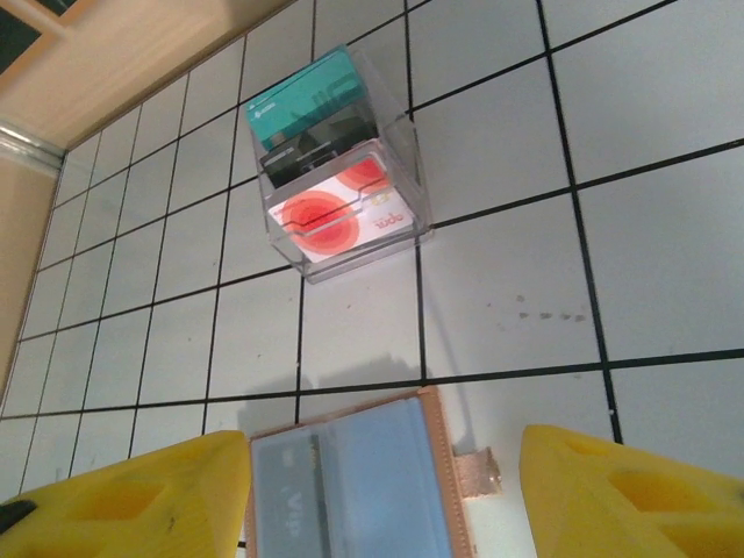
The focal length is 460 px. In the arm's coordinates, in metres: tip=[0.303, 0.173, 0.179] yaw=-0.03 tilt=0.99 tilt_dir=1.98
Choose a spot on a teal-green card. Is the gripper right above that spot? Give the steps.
Teal-green card: at (305, 99)
Spot straight below the gripper: (567, 464)
Error right in the picture ≈ -0.115 m
Error up in the picture ≈ 0.234 m
Picture right, in the arm's axes = (cos(yaw), sin(yaw)) = (cos(-0.03), sin(-0.03)) = (1.000, -0.030)
Picture up, in the arm's axes = (-sin(yaw), cos(yaw)) = (0.030, 1.000)
Move = error right * picture right + error up * picture up = -0.115 * (1.000, -0.030) + 0.234 * (0.030, 1.000) = (-0.108, 0.237) m
Target = tip + move = (0.303, 0.173) + (-0.108, 0.237) = (0.195, 0.410) m
Length of the move = sqrt((-0.108)^2 + 0.237^2) = 0.260 m
Lined up (within 0.02 m)? 0.260 >= 0.02, so no
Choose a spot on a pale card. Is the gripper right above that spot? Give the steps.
Pale card: at (337, 215)
Spot straight below the gripper: (567, 464)
Error right in the picture ≈ -0.111 m
Error up in the picture ≈ 0.156 m
Picture right, in the arm's axes = (cos(yaw), sin(yaw)) = (cos(-0.03), sin(-0.03)) = (1.000, -0.030)
Picture up, in the arm's axes = (-sin(yaw), cos(yaw)) = (0.030, 1.000)
Move = error right * picture right + error up * picture up = -0.111 * (1.000, -0.030) + 0.156 * (0.030, 1.000) = (-0.106, 0.159) m
Target = tip + move = (0.303, 0.173) + (-0.106, 0.159) = (0.197, 0.332) m
Length of the move = sqrt((-0.106)^2 + 0.159^2) = 0.191 m
Lined up (within 0.02 m)? 0.191 >= 0.02, so no
